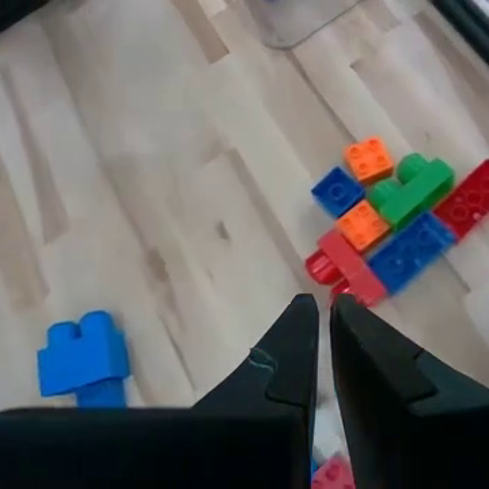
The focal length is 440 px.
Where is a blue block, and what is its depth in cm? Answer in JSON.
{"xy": [337, 192], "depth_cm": 36.5}
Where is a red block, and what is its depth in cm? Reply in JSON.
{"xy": [488, 184], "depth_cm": 34.1}
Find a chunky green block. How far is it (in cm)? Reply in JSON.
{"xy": [424, 175], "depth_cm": 34.1}
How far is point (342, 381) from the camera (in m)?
0.090
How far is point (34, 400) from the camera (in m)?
0.387
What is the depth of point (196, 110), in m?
0.435
